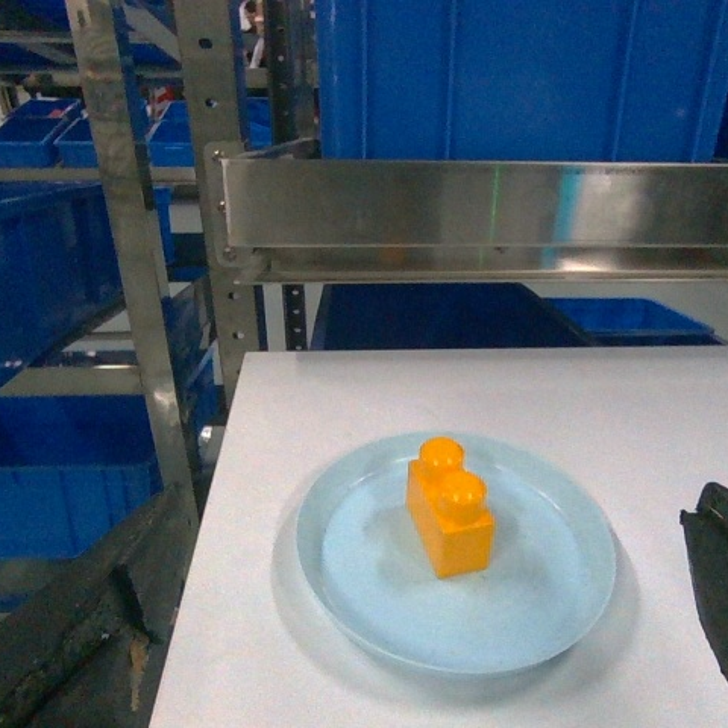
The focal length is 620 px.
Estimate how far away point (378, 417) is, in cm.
48.7
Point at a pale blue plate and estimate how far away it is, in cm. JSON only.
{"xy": [498, 621], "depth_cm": 32.3}
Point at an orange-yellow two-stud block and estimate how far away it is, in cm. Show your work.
Pixel: (451, 514)
Edges: (423, 443), (477, 569)
Size in the image = √((477 − 423)² + (569 − 443)²) = 137 px
True size ≈ 7.6 cm
Distance from the camera = focal length × true size ÷ size in the image = 620 × 7.6 ÷ 137 = 34.4 cm
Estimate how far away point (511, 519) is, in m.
0.39
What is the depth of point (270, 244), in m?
0.50
